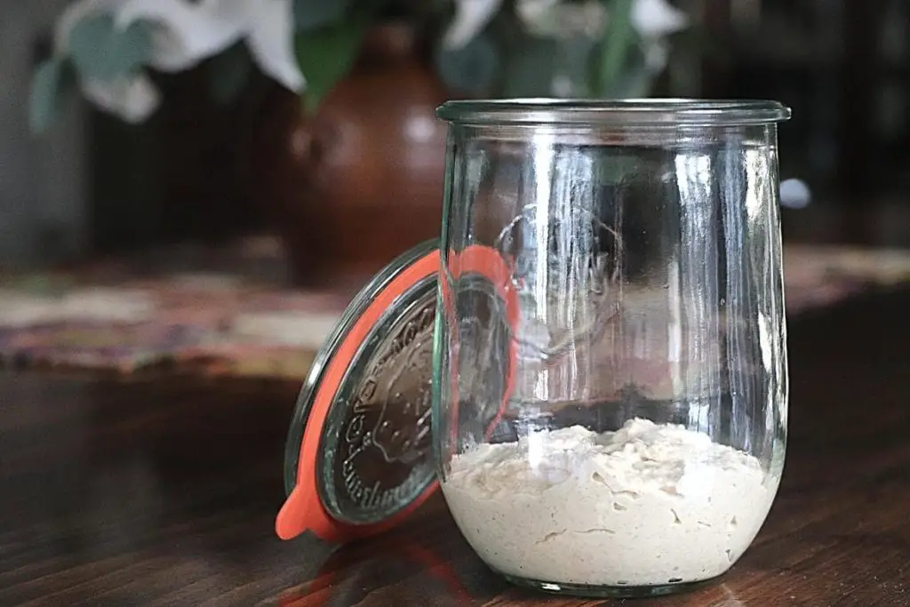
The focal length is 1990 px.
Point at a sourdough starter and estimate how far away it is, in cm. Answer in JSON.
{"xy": [610, 504], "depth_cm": 58.4}
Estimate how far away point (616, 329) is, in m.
0.617
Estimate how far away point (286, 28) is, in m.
1.081
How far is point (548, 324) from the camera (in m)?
0.616
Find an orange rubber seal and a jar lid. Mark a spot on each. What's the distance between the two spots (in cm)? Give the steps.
Orange rubber seal: pixel (338, 368), depth ≈ 64.0 cm
Jar lid: pixel (379, 400), depth ≈ 67.2 cm
Gap across the image ≈ 1.7 cm
Depth gap = 67.2 − 64.0 = 3.2 cm
Total distance = √(gap across the image² + depth gap²) = √(1.7² + 3.2²) = 3.6 cm
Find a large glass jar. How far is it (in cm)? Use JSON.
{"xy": [610, 340], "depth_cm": 62.0}
